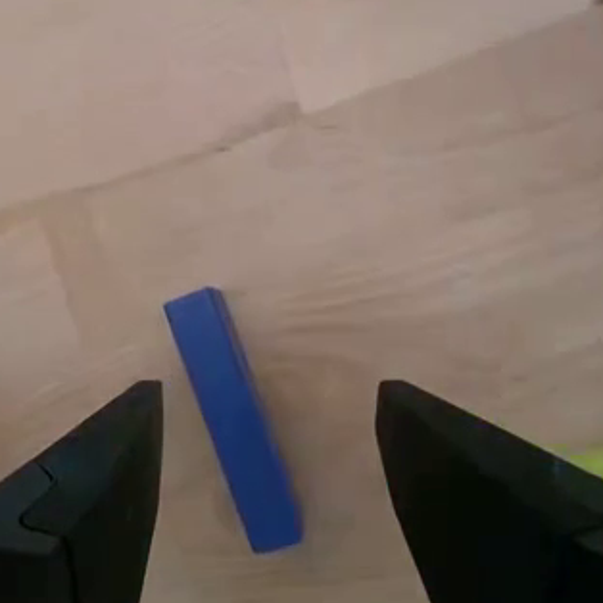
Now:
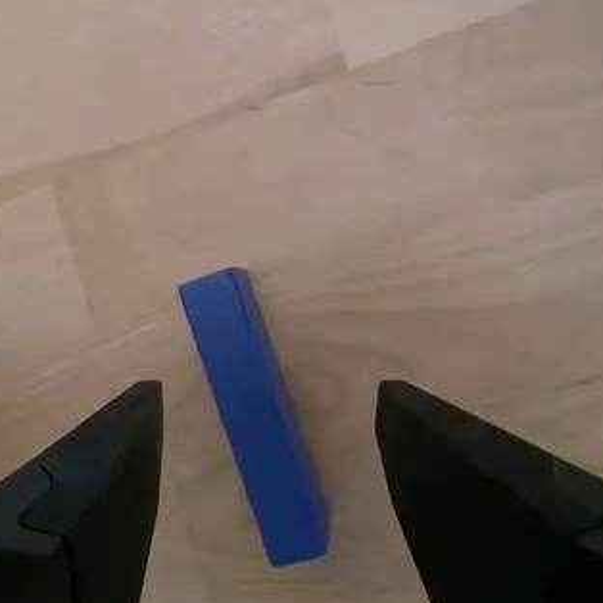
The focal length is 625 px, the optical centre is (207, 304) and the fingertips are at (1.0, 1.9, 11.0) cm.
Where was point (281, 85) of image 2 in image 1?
[247, 129]
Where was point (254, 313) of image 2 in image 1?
[230, 328]
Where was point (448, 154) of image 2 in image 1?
[392, 187]
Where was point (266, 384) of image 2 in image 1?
[245, 390]
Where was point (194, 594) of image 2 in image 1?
[180, 586]
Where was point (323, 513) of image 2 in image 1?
[297, 506]
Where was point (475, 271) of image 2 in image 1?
[420, 287]
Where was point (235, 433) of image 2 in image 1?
[218, 435]
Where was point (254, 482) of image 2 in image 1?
[236, 480]
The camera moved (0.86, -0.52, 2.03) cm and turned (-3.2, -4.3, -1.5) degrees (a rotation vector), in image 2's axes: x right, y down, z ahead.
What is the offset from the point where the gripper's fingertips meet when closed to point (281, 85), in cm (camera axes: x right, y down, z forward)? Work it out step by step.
In image 1: (247, 129)
Lens distortion: small
Without the rotation = (247, 129) rotated by (3.2, 4.3, 1.5) degrees = (301, 91)
Disparity in x = 301 - 281 = 20 px
Pixels from centre = 301 - 207 = 94 px
Depth = (focal length * move right - pixels from centre * move ahead) / disparity = (625 * 0.86 - 94 * 2.03) / 20 = (537.5 - 190.82) / 20 = 346.68 / 20 = 17.3 cm
Right of the camera = (x - centre x) * depth / focal length = (281 - 207) * 17.3 / 625 = 2.0 cm
Down from the camera = (y - centre y) * depth / focal length = (85 - 304) * 17.3 / 625 = -6.1 cm
Offset = (right, down, depth) - fingertips = (2.0, -6.1, 17.3) - (1.0, 1.9, 11.0) = (1.0, -8.0, 6.3) cm
If I closed now, would that point be between the fingertips? no
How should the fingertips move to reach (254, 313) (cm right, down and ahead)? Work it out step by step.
In image 1: (230, 328)
Lens distortion: small
Without the rotation = (230, 328) rotated by (3.2, 4.3, 1.5) degrees = (277, 294)
Disparity in x = 277 - 254 = 23 px
Pixels from centre = 277 - 207 = 70 px
Depth = (focal length * move right - pixels from centre * move ahead) / disparity = (625 * 0.86 - 70 * 2.03) / 23 = (537.5 - 142.1) / 23 = 395.4 / 23 = 17.2 cm
Right of the camera = (x - centre x) * depth / focal length = (254 - 207) * 17.2 / 625 = 1.3 cm
Down from the camera = (y - centre y) * depth / focal length = (313 - 304) * 17.2 / 625 = 0.2 cm
Offset = (right, down, depth) - fingertips = (1.3, 0.2, 17.2) - (1.0, 1.9, 11.0) = (0.3, -1.7, 6.2) cm
If I closed now, would that point be between the fingertips? no
